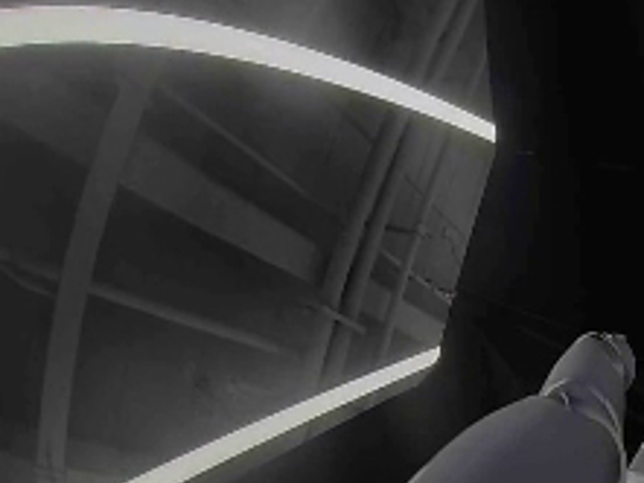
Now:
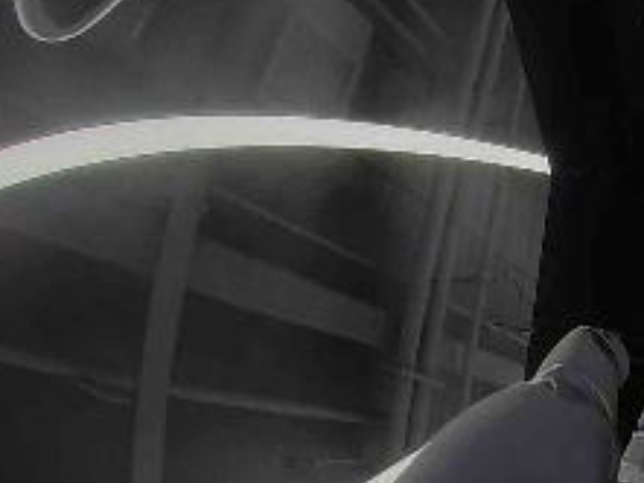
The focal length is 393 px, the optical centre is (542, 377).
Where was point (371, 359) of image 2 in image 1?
[295, 290]
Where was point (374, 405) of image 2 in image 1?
[292, 338]
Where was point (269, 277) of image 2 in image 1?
[204, 188]
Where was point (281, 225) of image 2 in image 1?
[223, 137]
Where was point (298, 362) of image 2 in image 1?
[222, 280]
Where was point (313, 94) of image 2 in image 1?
[277, 9]
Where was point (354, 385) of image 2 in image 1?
[274, 313]
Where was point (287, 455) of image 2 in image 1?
[200, 373]
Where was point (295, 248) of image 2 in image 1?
[234, 163]
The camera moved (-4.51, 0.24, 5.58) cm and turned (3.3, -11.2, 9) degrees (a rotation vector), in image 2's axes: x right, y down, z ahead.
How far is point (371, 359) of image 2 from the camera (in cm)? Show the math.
Match in image 1: (295, 290)
Lens distortion: too large to triangulate
Depth ≈ 245.6 cm
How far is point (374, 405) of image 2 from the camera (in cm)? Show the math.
Match in image 1: (292, 338)
Lens distortion: too large to triangulate
Depth ≈ 254.5 cm
